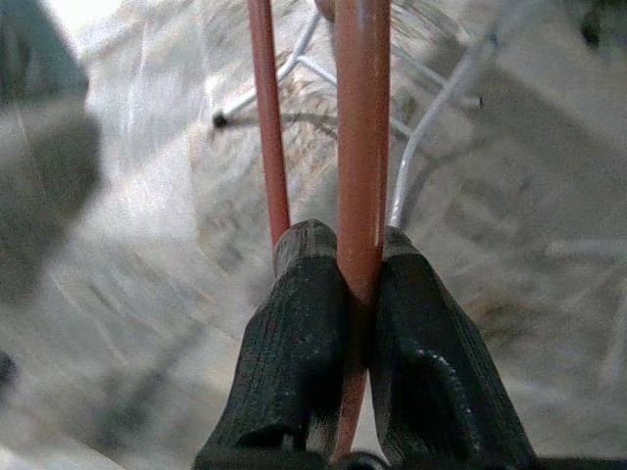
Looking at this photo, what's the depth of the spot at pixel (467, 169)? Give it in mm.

It's 1024mm away.

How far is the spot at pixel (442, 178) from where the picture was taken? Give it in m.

Estimated at 0.993m.

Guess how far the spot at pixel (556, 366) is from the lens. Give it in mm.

It's 881mm away.

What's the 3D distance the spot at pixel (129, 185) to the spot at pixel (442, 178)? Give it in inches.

Around 28.6in, point to point.

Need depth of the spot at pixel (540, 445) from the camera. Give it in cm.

It's 82.3cm away.

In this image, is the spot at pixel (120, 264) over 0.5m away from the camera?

Yes

